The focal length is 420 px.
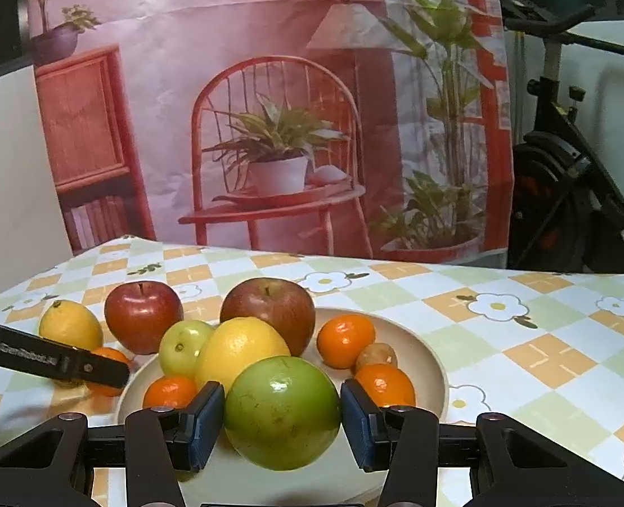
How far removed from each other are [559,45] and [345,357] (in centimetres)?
120.9

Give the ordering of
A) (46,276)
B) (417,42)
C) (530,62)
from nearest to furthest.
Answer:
(46,276)
(417,42)
(530,62)

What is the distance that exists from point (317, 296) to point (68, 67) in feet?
2.591

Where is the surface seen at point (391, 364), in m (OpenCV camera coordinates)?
(0.050, 0.067, 0.249)

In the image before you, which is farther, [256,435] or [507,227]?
[507,227]

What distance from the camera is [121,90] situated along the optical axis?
0.811 m

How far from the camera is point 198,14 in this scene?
0.814 meters

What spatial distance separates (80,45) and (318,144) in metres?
0.611

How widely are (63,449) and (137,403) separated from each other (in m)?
0.186

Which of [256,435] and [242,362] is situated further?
[242,362]

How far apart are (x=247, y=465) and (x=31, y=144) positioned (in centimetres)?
124.0

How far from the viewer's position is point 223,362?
21.4 centimetres

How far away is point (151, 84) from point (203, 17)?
0.637ft

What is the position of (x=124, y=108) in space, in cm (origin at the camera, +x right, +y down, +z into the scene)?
(-40.7, -33.0, 82.6)

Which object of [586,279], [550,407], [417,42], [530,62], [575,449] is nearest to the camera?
[575,449]

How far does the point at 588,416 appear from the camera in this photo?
0.201 m

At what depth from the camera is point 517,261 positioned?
51.51 inches

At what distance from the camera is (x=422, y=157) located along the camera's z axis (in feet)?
3.556

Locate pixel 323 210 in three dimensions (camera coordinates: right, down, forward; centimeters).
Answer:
(2.8, -10.7, 104.5)

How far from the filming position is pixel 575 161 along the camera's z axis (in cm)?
101.1

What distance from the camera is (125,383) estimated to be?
0.255 metres

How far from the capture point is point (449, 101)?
1.057 meters

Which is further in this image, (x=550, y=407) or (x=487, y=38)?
(x=487, y=38)
